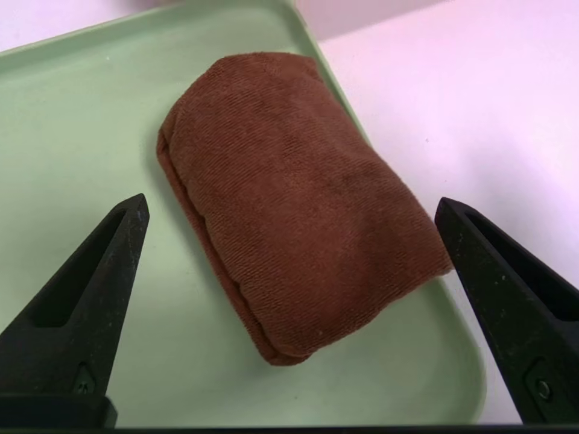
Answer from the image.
The distance of the white table at (509,91) from the rolled brown towel at (292,204) is about 0.188 m.
The range from the camera to the white table at (509,91) is 0.252 m.
From the spot at (421,69) to the spot at (164,191) it is 0.174 m.
The picture puts the rolled brown towel at (292,204) at a depth of 0.145 m.
Of the spot at (164,191) and the spot at (353,254), the one nearer the lens is the spot at (353,254).
Along the camera's viewing axis, the spot at (421,69) is 0.248 m out.
